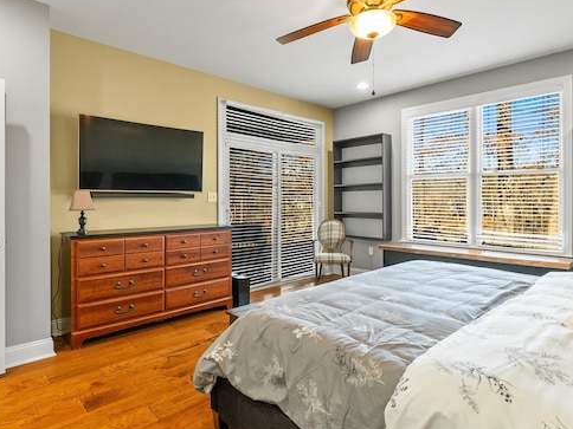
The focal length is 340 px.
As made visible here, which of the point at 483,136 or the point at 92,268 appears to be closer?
the point at 92,268

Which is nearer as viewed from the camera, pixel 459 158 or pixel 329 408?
pixel 329 408

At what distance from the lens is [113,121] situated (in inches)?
131

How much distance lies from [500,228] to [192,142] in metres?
3.69

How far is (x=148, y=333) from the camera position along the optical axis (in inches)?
128

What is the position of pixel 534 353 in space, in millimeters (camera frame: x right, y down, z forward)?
(778, 436, 1039)

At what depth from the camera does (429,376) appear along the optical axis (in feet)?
3.28

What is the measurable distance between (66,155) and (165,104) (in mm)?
1114

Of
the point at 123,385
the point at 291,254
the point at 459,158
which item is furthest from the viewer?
the point at 291,254

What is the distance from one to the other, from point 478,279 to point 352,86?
3.20 m

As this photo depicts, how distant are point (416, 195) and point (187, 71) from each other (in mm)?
3326

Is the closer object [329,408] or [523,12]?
[329,408]

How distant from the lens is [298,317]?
1.59m

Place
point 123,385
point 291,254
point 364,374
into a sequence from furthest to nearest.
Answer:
1. point 291,254
2. point 123,385
3. point 364,374

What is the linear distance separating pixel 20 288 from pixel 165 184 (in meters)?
1.49

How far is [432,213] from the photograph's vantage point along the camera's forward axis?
4481mm

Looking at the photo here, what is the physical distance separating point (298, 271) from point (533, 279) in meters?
3.43

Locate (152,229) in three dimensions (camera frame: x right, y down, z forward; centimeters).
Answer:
(-128, 14, 338)

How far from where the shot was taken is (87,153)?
3.21 m

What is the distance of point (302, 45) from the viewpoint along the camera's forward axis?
3304 millimetres

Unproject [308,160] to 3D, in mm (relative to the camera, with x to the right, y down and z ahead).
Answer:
(359, -867, 5367)

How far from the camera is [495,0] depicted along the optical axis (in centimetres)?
246

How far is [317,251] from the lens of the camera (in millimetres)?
5448
